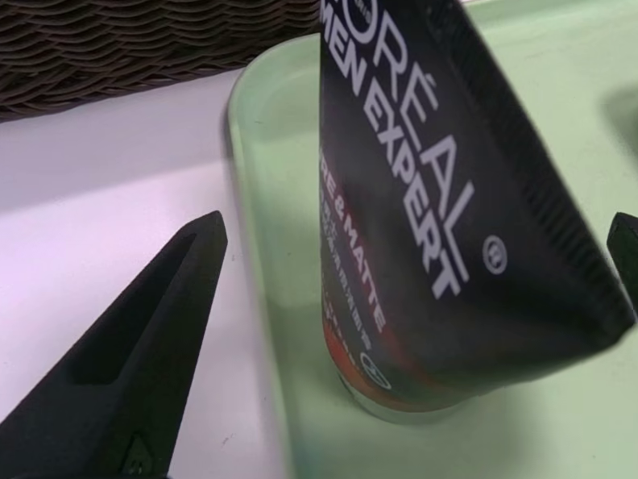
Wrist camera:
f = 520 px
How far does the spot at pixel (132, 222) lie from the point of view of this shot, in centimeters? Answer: 20.5 centimeters
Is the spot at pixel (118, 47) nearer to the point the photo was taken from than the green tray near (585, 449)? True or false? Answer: False
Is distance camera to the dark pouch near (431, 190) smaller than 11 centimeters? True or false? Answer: True
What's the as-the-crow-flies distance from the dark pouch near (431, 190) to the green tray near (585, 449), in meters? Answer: 0.122 meters
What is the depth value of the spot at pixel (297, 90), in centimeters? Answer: 21.9 centimeters
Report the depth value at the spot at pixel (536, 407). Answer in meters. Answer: 0.148 meters
